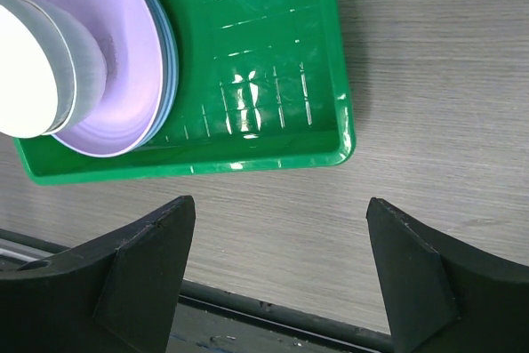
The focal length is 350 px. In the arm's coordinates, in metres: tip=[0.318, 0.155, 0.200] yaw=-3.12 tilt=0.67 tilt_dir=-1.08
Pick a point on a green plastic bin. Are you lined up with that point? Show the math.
Green plastic bin: at (263, 102)
Spot straight below the gripper: (337, 141)
Gap right in the image ≈ -0.084 m
Gap up in the image ≈ 0.019 m
Image right, in the arm's axes = (cos(yaw), sin(yaw)) = (cos(-3.12), sin(-3.12)) = (-1.000, -0.022)
Image up, in the arm's axes = (-sin(yaw), cos(yaw)) = (0.022, -1.000)
Move = gap right · image right + gap up · image up = -0.084 · (-1.000, -0.022) + 0.019 · (0.022, -1.000) = (0.084, -0.017) m
Target = tip + move = (0.318, 0.155) + (0.084, -0.017) = (0.402, 0.138) m
Length of the move = √(0.084² + (-0.017)²) = 0.086 m
Lined up (within 0.02 m)? 0.086 ≥ 0.02, so no
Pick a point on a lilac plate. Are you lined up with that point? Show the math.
Lilac plate: at (116, 13)
Spot straight below the gripper: (337, 141)
Gap right in the image ≈ -0.224 m
Gap up in the image ≈ 0.100 m
Image right, in the arm's axes = (cos(yaw), sin(yaw)) = (cos(-3.12), sin(-3.12)) = (-1.000, -0.022)
Image up, in the arm's axes = (-sin(yaw), cos(yaw)) = (0.022, -1.000)
Move = gap right · image right + gap up · image up = -0.224 · (-1.000, -0.022) + 0.100 · (0.022, -1.000) = (0.226, -0.095) m
Target = tip + move = (0.318, 0.155) + (0.226, -0.095) = (0.544, 0.060) m
Length of the move = √(0.226² + (-0.095)²) = 0.245 m
Lined up (within 0.02 m)? 0.245 ≥ 0.02, so no
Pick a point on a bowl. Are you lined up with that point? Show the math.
Bowl: at (38, 74)
Spot straight below the gripper: (337, 141)
Gap right in the image ≈ -0.225 m
Gap up in the image ≈ 0.048 m
Image right, in the arm's axes = (cos(yaw), sin(yaw)) = (cos(-3.12), sin(-3.12)) = (-1.000, -0.022)
Image up, in the arm's axes = (-sin(yaw), cos(yaw)) = (0.022, -1.000)
Move = gap right · image right + gap up · image up = -0.225 · (-1.000, -0.022) + 0.048 · (0.022, -1.000) = (0.226, -0.043) m
Target = tip + move = (0.318, 0.155) + (0.226, -0.043) = (0.544, 0.112) m
Length of the move = √(0.226² + (-0.043)²) = 0.230 m
Lined up (within 0.02 m)? 0.230 ≥ 0.02, so no
